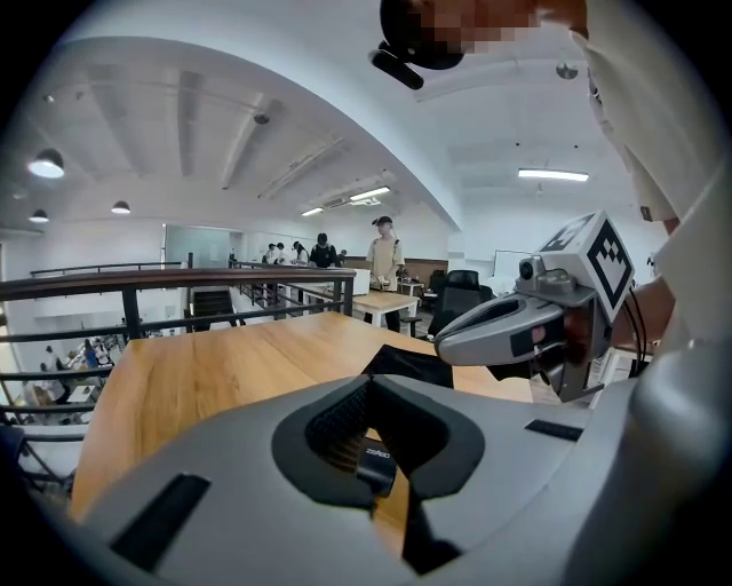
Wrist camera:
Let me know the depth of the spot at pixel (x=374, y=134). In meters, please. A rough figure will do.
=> 1.11 m
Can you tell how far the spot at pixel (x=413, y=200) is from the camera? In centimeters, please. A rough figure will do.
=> 451 cm
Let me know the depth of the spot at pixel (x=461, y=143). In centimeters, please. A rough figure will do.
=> 221 cm
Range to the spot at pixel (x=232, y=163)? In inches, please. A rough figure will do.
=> 113 in
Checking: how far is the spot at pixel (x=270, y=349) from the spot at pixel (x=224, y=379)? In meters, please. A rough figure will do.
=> 0.19 m
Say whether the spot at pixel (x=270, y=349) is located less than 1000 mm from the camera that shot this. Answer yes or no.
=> yes
